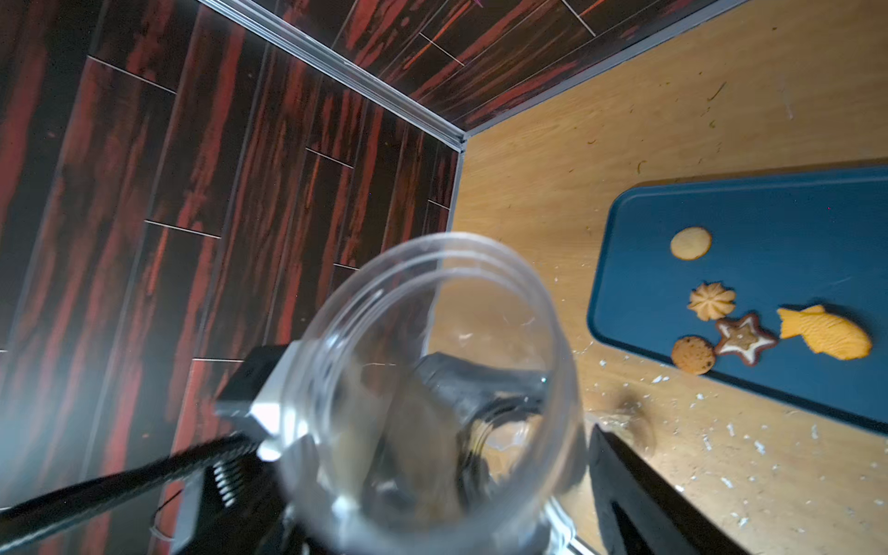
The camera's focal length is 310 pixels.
Q: Should a rope on the cookies be pulled rightwards to centre it in the frame?
A: no
Q: If the cookies switched sides relative to the gripper, would it end up on the camera's left?
A: yes
Q: To tow the blue tray at (793, 206) further from the centre of the photo, which side of it should the rope be tied to, right or left?
A: right
